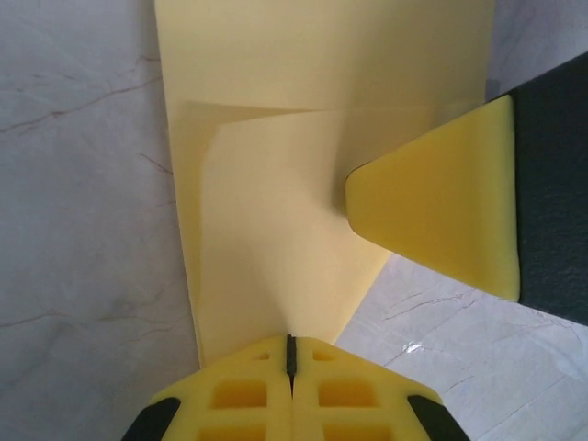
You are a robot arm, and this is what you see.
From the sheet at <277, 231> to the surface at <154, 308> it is 3.2cm.
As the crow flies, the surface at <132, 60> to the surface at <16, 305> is 4.8cm.
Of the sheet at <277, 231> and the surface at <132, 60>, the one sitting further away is the sheet at <277, 231>.
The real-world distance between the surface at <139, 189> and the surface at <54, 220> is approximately 1.5cm.
